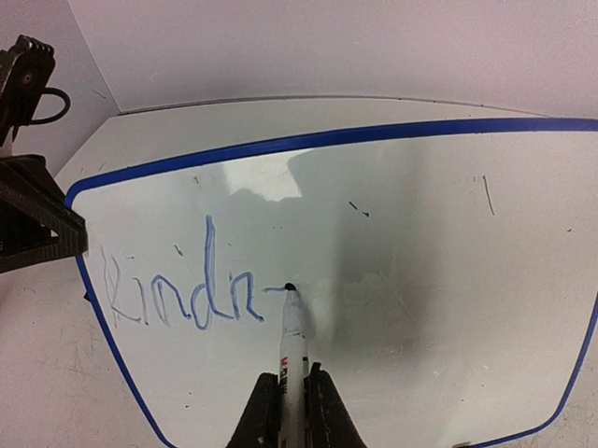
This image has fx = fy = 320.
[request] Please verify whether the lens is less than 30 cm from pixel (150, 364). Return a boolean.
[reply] True
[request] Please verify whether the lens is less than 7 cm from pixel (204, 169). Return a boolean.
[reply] False
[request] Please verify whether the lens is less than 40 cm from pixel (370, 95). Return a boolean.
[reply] False
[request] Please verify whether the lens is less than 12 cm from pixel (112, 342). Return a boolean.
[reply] False
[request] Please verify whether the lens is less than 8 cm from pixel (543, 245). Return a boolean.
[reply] False
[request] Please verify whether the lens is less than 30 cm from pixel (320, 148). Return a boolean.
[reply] True
